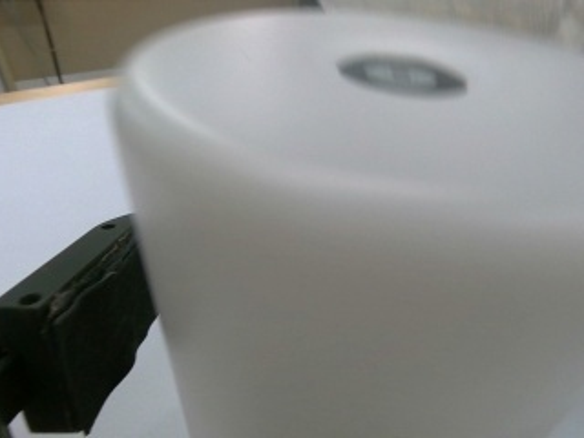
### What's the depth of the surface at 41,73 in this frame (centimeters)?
approx. 138.1 centimeters

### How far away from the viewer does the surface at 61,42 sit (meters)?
approx. 1.347 meters

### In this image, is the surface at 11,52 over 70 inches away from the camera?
no

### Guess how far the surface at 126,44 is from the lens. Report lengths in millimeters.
approx. 1446 millimeters

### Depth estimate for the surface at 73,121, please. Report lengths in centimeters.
approx. 31.8 centimeters

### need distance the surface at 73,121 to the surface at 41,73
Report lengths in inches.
approx. 52.2 inches

